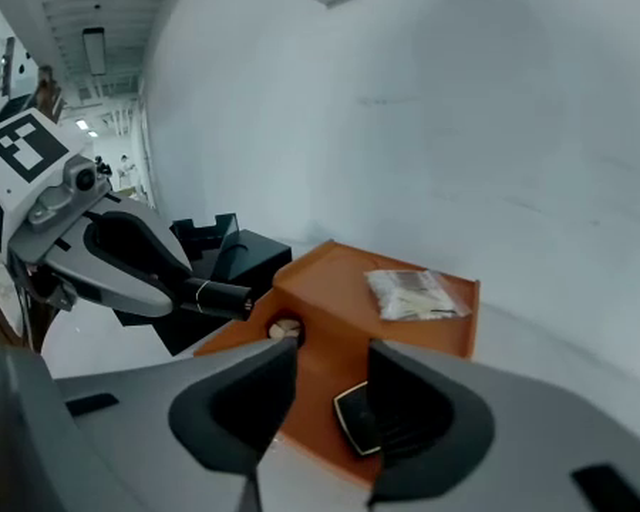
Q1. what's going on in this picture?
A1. a gripper's dark-tipped jaws reach toward an orange-brown stepped tray holding a few items, with another gripper-like device with a printed marker on the left and a plain wall behind.

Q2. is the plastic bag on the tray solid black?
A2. no, it's clear with whitish contents

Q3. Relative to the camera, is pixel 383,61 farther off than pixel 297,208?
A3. No

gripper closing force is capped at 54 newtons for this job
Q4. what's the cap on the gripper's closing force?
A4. 54 newtons

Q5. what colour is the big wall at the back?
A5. white or pale grey

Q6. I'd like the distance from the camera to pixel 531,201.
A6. Roughly 21.0 cm

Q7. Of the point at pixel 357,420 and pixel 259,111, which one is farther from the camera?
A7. Pixel 259,111

